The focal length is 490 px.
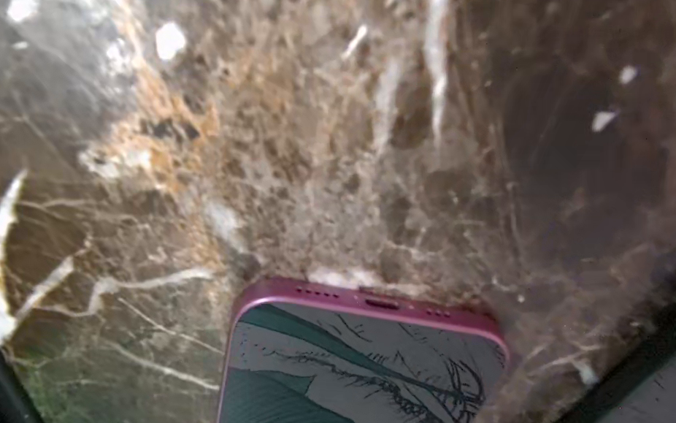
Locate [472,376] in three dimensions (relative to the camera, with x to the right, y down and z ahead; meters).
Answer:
(0.035, 0.042, 0.134)

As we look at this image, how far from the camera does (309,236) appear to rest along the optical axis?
0.372 ft

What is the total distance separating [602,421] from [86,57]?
15.3 centimetres

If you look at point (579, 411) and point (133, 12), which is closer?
point (133, 12)

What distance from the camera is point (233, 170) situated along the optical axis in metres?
0.104

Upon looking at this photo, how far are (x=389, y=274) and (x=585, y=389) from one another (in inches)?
2.76

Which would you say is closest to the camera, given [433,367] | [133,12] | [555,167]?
[133,12]

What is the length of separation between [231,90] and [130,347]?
76mm

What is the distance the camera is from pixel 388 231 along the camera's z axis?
0.114m

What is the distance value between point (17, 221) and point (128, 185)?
0.099 ft

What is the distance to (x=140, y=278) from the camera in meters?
0.117

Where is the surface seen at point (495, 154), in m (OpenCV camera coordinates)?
(0.030, -0.010, 0.106)

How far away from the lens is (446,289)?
0.124 m

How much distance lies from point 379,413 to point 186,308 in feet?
0.206

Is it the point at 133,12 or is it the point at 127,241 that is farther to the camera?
the point at 127,241

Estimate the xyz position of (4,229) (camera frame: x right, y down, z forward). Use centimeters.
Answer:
(-8.0, 0.4, 10.7)

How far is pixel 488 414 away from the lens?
0.493 ft

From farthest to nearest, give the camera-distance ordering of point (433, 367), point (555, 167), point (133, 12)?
point (433, 367) → point (555, 167) → point (133, 12)

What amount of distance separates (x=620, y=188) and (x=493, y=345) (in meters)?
0.043

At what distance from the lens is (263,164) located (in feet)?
0.339

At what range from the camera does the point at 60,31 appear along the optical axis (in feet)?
0.286

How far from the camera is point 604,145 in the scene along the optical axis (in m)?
0.107
